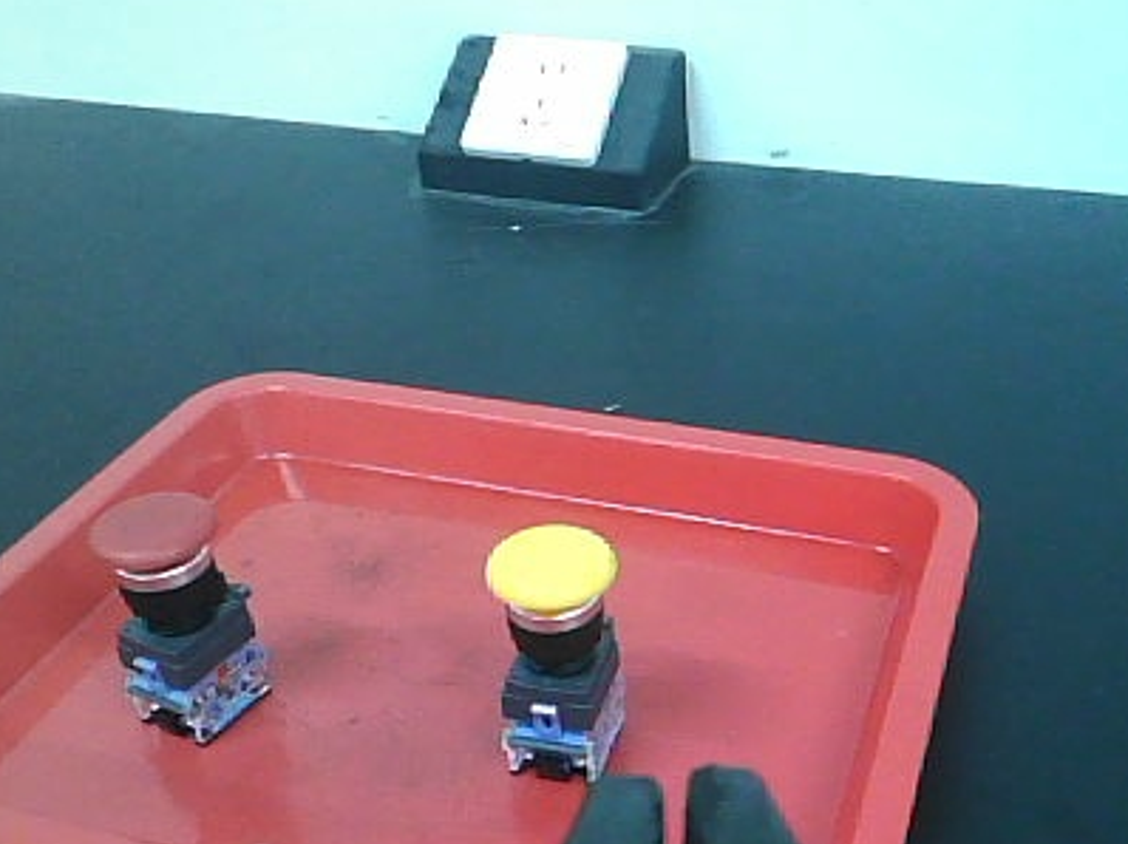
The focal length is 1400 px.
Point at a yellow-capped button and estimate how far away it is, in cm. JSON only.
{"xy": [548, 570], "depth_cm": 41.1}
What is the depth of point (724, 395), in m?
0.647
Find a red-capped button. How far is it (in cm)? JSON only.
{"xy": [151, 531], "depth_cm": 43.2}
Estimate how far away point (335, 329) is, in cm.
71.5
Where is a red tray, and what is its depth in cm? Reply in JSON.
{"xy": [789, 593], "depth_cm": 52.3}
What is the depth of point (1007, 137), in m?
0.826
